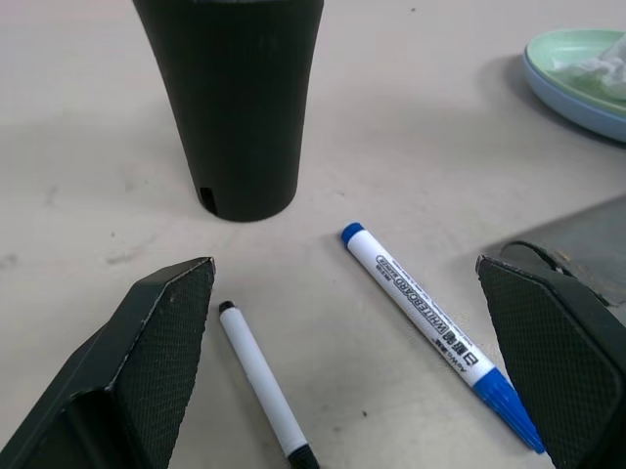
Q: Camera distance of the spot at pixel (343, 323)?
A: About 0.176 m
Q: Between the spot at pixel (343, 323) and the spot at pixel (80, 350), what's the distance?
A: About 0.127 m
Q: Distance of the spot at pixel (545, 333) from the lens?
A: About 0.073 m
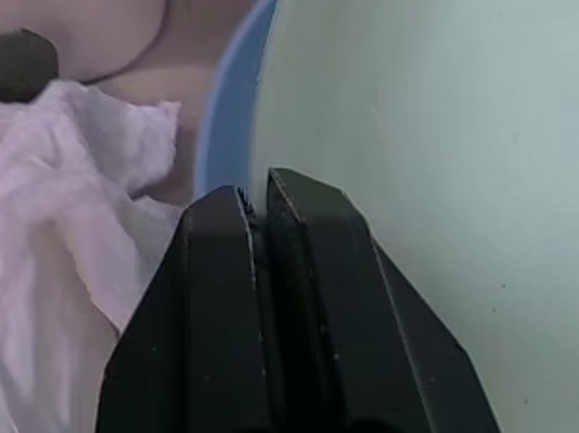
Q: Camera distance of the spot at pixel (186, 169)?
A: About 0.188 m
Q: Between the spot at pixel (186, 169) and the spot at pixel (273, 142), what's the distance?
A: About 0.088 m
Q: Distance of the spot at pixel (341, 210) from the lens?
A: About 0.081 m
